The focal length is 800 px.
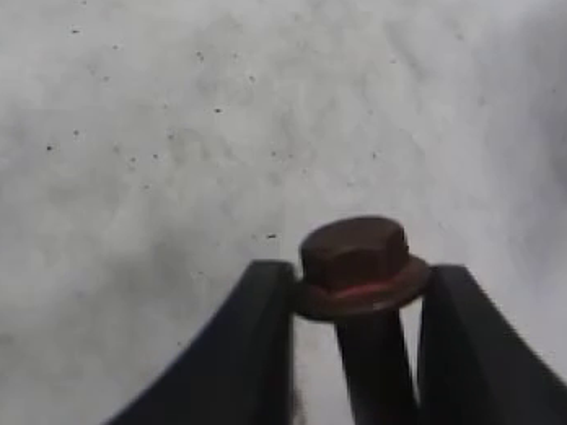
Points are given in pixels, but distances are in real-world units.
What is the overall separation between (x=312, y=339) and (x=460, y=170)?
79 millimetres

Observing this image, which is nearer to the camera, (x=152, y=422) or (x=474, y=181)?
(x=152, y=422)

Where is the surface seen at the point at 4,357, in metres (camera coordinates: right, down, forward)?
(-0.065, 0.033, 0.202)

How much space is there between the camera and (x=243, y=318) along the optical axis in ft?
0.33

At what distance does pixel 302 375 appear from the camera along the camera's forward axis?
231 millimetres

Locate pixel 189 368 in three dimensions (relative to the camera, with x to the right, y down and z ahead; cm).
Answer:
(-1.0, 1.6, 8.9)

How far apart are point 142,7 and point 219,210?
0.06m

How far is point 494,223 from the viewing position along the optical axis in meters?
0.27

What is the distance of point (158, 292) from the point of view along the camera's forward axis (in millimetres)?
220

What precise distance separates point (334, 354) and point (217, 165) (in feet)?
0.21

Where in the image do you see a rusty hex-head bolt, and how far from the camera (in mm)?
(356, 261), 109 mm

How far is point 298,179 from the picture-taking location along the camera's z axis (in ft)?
0.80

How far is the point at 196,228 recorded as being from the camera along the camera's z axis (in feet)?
0.74

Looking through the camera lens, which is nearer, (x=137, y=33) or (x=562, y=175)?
(x=137, y=33)

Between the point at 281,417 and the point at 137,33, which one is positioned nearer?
the point at 281,417

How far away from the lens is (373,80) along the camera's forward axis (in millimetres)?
262

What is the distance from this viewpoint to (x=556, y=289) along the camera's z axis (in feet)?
0.90

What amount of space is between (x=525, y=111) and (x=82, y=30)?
0.16 meters
